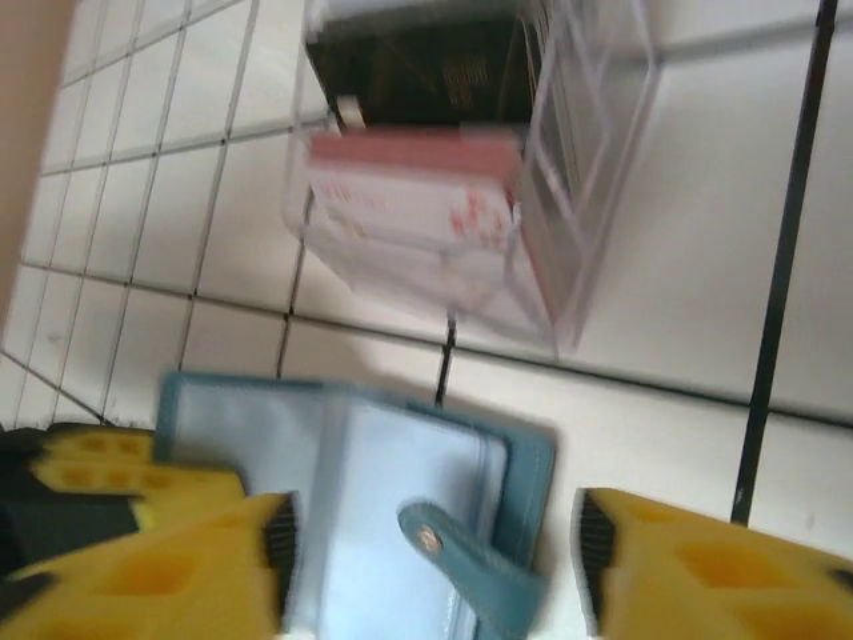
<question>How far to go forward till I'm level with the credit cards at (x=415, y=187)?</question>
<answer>8.2 centimeters in the pointing direction.</answer>
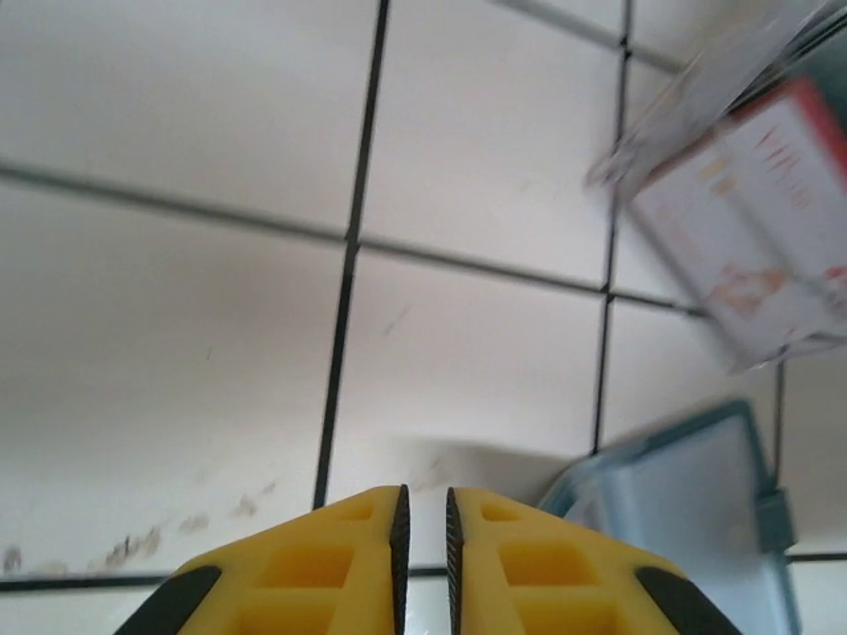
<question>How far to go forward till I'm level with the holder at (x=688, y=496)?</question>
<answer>8.3 centimeters in the pointing direction.</answer>
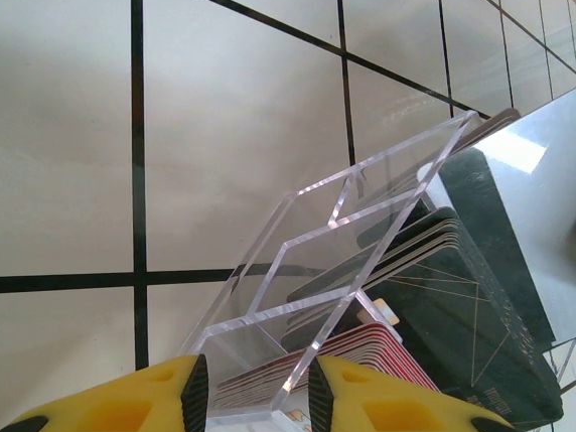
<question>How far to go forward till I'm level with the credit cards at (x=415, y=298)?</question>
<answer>1.7 centimeters in the pointing direction.</answer>
